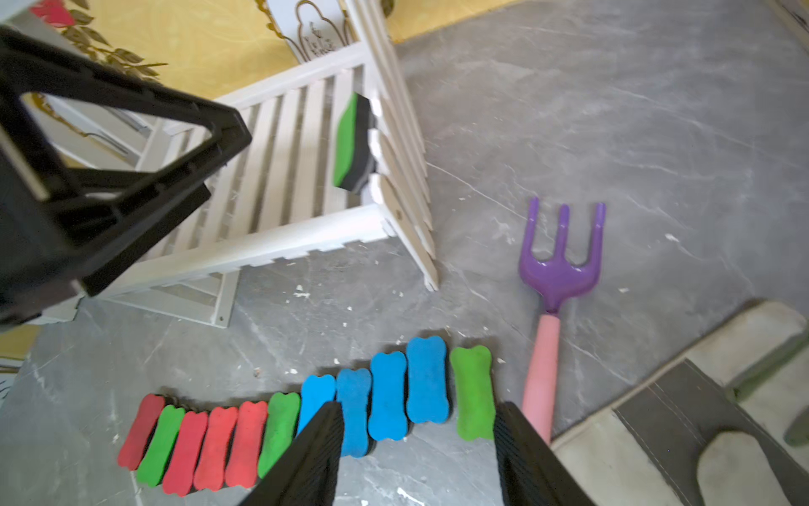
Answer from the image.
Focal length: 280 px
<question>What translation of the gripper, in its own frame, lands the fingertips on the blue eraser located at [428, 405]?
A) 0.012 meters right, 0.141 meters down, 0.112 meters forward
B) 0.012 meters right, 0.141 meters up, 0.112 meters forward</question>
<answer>A</answer>
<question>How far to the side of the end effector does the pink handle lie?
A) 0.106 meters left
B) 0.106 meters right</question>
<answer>B</answer>
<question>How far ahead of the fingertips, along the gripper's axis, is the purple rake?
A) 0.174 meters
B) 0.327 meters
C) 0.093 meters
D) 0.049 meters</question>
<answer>A</answer>
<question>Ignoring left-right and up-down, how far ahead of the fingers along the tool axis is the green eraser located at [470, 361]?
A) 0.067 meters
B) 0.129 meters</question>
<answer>B</answer>
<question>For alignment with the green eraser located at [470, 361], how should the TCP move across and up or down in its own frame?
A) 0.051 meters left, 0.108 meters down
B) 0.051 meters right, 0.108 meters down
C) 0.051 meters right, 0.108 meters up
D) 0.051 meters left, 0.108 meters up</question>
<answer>B</answer>
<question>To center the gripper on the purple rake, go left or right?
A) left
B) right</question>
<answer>B</answer>
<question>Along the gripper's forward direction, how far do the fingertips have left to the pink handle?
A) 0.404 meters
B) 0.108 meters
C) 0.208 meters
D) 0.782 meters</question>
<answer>B</answer>
